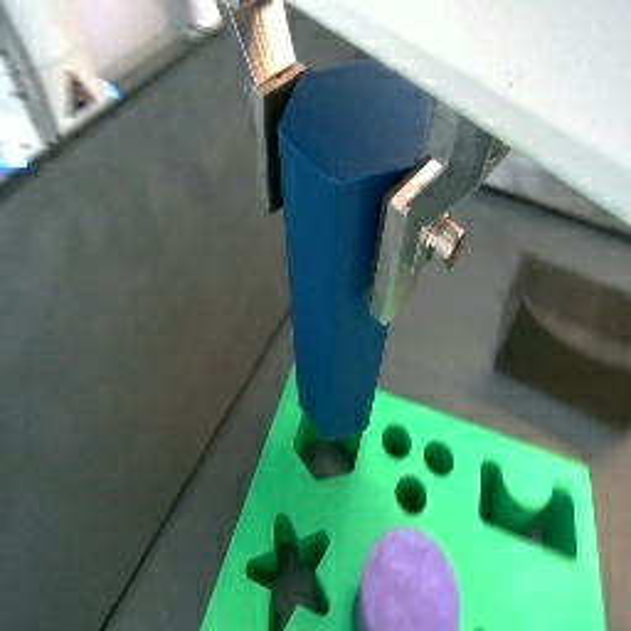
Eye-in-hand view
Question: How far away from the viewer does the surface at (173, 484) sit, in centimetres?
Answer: 32 centimetres.

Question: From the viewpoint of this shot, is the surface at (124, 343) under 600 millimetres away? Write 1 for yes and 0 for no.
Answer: 1

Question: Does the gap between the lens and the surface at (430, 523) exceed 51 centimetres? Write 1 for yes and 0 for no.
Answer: 0

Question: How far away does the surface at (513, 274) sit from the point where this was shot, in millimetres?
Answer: 448 millimetres.

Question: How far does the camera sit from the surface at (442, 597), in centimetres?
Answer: 19 centimetres.

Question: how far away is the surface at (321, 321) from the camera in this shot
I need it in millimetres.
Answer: 167 millimetres.

